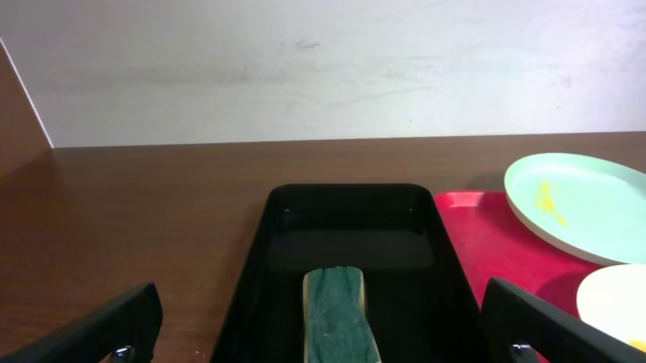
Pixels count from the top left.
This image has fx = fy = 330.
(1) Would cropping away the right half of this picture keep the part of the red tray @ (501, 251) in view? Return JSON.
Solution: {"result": "no"}
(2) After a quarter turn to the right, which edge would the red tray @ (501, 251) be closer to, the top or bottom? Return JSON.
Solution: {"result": "bottom"}
